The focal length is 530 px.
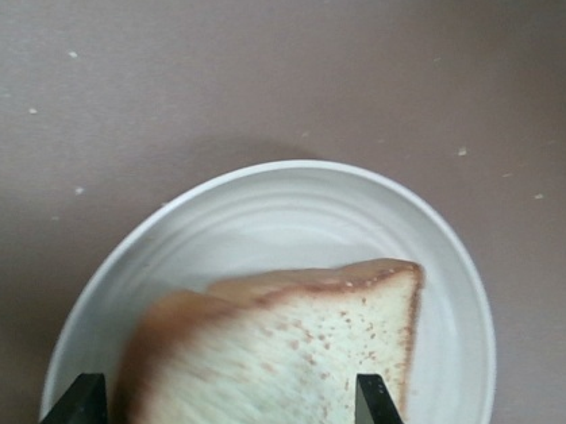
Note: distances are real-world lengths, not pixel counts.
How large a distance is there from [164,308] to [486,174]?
181mm

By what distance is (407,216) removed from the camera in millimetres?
235

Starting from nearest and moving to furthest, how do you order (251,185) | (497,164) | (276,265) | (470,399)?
(251,185) < (276,265) < (470,399) < (497,164)

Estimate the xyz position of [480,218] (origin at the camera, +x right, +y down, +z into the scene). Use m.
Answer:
(0.103, 0.003, 0.278)

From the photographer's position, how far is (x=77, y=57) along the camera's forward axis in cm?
19.7

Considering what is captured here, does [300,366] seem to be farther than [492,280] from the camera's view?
No

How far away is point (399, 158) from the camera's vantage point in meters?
0.256

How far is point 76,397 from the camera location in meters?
0.137

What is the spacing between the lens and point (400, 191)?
0.227 metres

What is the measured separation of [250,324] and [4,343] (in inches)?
3.80

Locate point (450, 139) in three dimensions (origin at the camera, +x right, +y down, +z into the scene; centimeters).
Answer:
(8.5, -3.7, 26.7)

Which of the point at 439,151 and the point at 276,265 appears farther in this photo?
the point at 439,151

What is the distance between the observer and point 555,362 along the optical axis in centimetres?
30.8

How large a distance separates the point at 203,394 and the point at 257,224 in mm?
72

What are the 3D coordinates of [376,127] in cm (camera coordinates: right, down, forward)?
(4.4, -4.0, 25.0)

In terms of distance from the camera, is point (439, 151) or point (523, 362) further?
point (523, 362)

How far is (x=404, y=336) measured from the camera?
0.211 metres

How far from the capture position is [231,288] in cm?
20.2

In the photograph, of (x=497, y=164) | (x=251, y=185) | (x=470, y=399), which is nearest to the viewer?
(x=251, y=185)

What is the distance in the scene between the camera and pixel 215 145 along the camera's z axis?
0.221 m

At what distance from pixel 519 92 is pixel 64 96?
22.8 cm

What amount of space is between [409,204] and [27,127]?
0.159 metres
